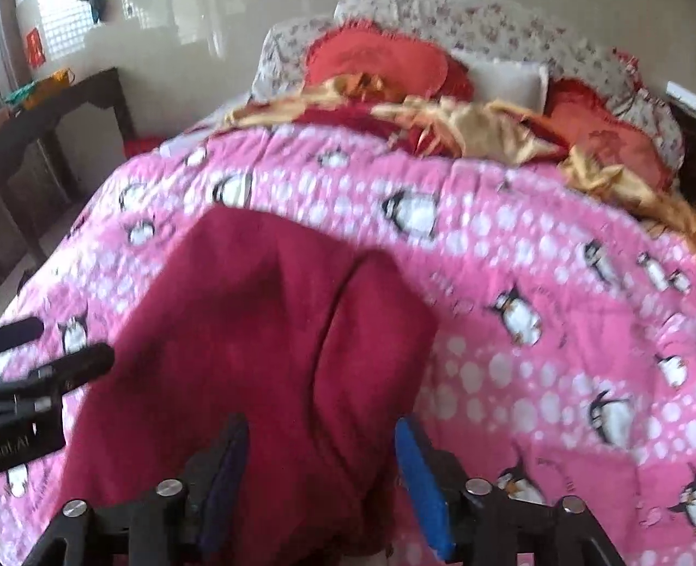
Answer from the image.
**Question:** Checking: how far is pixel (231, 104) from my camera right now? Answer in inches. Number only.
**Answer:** 34.8

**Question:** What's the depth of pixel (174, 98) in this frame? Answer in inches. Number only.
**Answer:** 50.4

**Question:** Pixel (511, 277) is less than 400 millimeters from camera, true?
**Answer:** yes

